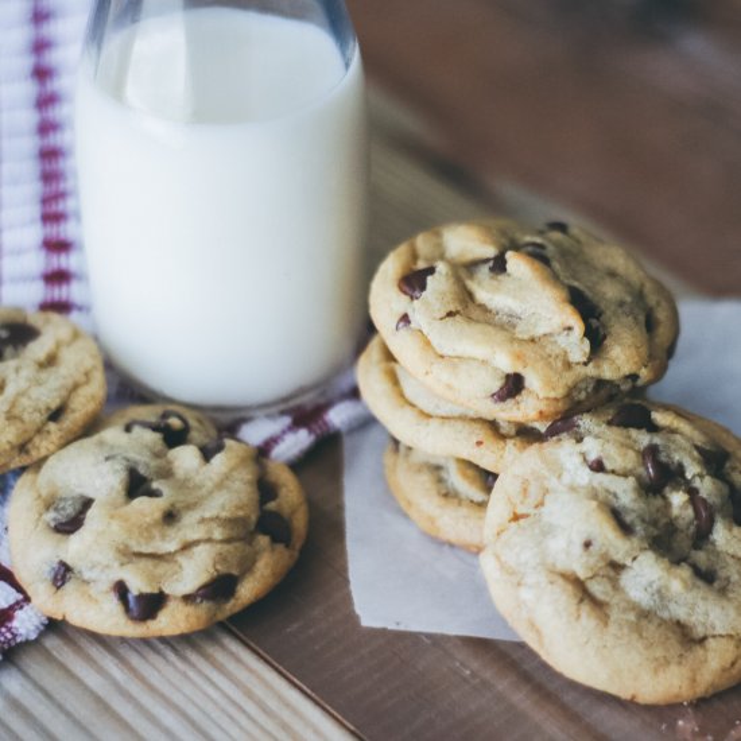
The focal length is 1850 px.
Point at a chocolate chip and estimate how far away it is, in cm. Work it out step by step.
Position in the image: (588, 317)
Endpoints: (574, 286), (600, 346)
Apparent size = √((600 − 574)² + (346 − 286)²) = 65 px
Real size ≈ 1.5 cm
Depth = focal length × real size ÷ apparent size = 1850 × 1.5 ÷ 65 = 42.7 cm
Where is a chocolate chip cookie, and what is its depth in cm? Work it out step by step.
Position in the image: (522, 317)
Endpoints: (371, 298), (675, 338)
Apparent size = √((675 − 371)² + (338 − 298)²) = 307 px
Real size ≈ 6.9 cm
Depth = focal length × real size ÷ apparent size = 1850 × 6.9 ÷ 307 = 41.6 cm
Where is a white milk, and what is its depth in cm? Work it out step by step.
Position in the image: (224, 205)
Endpoints: (213, 8), (235, 404)
Apparent size = √((235 − 213)² + (404 − 8)²) = 397 px
Real size ≈ 9.3 cm
Depth = focal length × real size ÷ apparent size = 1850 × 9.3 ÷ 397 = 43.3 cm
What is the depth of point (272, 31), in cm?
43.6
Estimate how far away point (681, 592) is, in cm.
38.2
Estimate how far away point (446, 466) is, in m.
0.436
